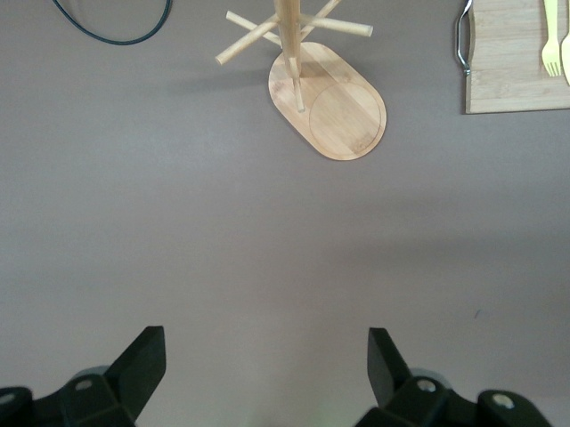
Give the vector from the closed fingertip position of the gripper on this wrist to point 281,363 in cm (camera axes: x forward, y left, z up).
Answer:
(49.6, 0.1, -21.8)

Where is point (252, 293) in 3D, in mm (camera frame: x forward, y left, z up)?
(641, 66, -141)

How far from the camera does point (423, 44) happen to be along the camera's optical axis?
564mm

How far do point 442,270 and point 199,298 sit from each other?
44.9 cm

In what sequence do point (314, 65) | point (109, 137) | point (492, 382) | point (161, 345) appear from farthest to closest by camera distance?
point (492, 382) → point (109, 137) → point (314, 65) → point (161, 345)

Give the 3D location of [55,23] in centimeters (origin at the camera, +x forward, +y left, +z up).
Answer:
(58.3, 39.5, 33.0)

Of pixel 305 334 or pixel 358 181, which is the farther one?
pixel 305 334

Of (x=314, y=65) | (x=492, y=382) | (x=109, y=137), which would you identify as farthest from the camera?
(x=492, y=382)

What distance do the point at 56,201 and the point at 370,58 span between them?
611 mm

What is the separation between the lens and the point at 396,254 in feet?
2.03

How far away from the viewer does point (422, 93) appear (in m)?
0.58

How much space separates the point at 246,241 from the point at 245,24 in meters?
0.35

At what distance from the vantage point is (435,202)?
23.73 inches

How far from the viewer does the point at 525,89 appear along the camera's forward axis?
0.55m

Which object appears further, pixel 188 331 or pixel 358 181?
pixel 188 331

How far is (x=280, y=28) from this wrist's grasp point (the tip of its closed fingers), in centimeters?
33.5

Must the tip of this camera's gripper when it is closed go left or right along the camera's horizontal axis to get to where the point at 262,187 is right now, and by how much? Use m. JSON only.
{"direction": "left", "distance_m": 0.035}

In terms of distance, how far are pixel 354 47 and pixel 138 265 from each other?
0.54 metres

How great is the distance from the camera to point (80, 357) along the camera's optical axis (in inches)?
26.55

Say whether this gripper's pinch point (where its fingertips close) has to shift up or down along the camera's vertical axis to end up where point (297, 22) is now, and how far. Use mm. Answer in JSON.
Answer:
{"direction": "up", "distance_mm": 265}

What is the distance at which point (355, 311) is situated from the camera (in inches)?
25.14

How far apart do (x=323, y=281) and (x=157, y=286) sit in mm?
311

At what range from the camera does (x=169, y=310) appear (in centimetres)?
65.2

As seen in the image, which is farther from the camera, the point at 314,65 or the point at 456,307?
the point at 456,307

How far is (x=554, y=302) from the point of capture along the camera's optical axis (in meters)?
0.62

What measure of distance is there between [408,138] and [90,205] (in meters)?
0.58

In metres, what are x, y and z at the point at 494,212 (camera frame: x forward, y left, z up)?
(0.601, -0.363, 0.009)
